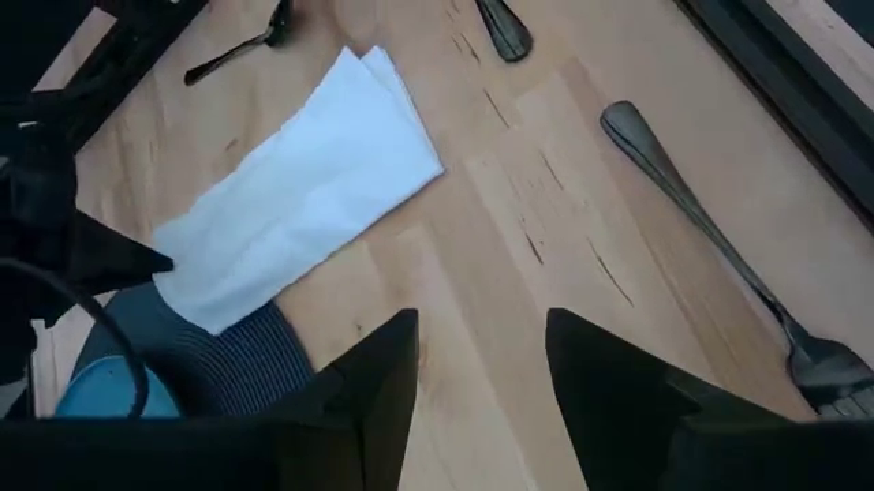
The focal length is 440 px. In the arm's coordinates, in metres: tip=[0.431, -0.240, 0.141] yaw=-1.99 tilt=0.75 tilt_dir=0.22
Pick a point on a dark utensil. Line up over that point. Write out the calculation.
Dark utensil: at (833, 377)
Where the gripper would land: (589, 335)
Error right in the picture ≈ 0.094 m
Error up in the picture ≈ -0.017 m
Picture right, in the arm's axes = (cos(yaw), sin(yaw)) = (cos(-1.99), sin(-1.99)) = (-0.407, -0.913)
Picture up, in the arm's axes = (-sin(yaw), cos(yaw)) = (0.913, -0.407)
Move = error right · picture right + error up · picture up = 0.094 · (-0.407, -0.913) + (-0.017) · (0.913, -0.407) = (-0.054, -0.079) m
Goal = tip + move = (0.431, -0.240) + (-0.054, -0.079) = (0.377, -0.319) m
Length of the move = √((-0.054)² + (-0.079)²) = 0.096 m
Lined up before the move (within 0.02 m)? 0.096 ≥ 0.02, so no
